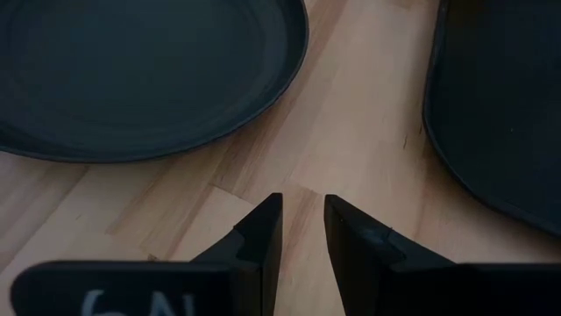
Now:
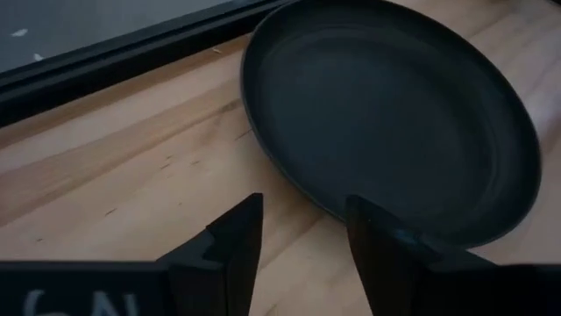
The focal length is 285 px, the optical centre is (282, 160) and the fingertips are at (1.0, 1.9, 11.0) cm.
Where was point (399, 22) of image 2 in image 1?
out of view
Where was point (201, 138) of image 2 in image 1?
out of view
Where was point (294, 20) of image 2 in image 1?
out of view
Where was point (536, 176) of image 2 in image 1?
[305, 31]
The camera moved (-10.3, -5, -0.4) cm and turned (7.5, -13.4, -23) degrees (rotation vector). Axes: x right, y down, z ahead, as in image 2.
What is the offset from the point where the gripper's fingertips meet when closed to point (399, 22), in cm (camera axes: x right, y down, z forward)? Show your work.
Same point in image 1: out of view, so can't triangulate
Depth by eye ≈ 28.5 cm
Right of the camera ≈ 11.8 cm
Down from the camera ≈ -14.0 cm
From the fingertips = (right, down, depth) - fingertips = (11.8, -14.0, 28.5) - (1.0, 1.9, 11.0) = (10.8, -15.9, 17.5) cm
Would the fingertips close on that exact spot? no
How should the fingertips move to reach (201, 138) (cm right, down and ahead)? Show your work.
Same point in image 1: out of view, so can't triangulate
Depth by eye ≈ 20.8 cm
Right of the camera = (x - centre x) × depth / focal length = (201 - 282) × 20.8 / 285 = -5.9 cm
Down from the camera = (y - centre y) × depth / focal length = (138 - 160) × 20.8 / 285 = -1.6 cm
From the fingertips = (right, down, depth) - fingertips = (-5.9, -1.6, 20.8) - (1.0, 1.9, 11.0) = (-6.9, -3.5, 9.8) cm
Would the fingertips close on that exact spot? no
